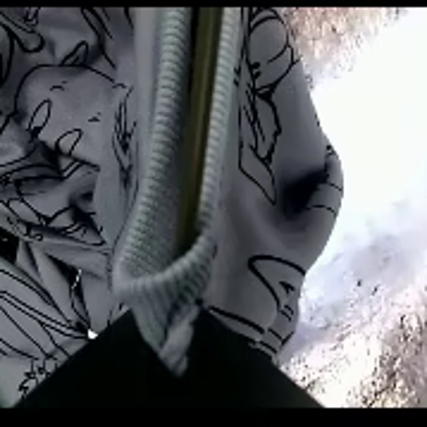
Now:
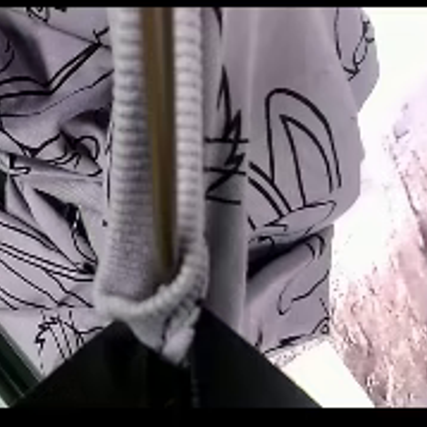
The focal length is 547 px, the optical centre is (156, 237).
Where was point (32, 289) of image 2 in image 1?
[25, 339]
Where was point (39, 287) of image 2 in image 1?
[31, 337]
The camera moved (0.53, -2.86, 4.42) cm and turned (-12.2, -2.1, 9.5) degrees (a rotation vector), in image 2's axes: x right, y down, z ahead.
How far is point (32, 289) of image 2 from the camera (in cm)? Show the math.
In image 1: (25, 339)
Lens distortion: small
Without the rotation = (25, 339) rotated by (12.2, 2.1, -9.5) degrees = (57, 239)
Disparity in y = 239 − 289 = -50 px
Pixels from centre = 239 − 237 = 2 px
Depth = (focal length × move down − pixels from centre × move ahead) / disparity = (547 × (-2.86) − 2 × 4.42) / (-50) = (-1564.42 − 8.84) / (-50) = -1573.26 / (-50) = 31.5 cm
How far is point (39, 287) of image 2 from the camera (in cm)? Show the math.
In image 1: (31, 337)
Lens distortion: small
Without the rotation = (31, 337) rotated by (12.2, 2.1, -9.5) degrees = (62, 237)
Disparity in y = 237 − 287 = -50 px
Pixels from centre = 237 − 237 = 0 px
Depth = (focal length × move down − pixels from centre × move ahead) / disparity = (547 × (-2.86) − 0 × 4.42) / (-50) = (-1564.42 − 0) / (-50) = -1564.42 / (-50) = 31.3 cm
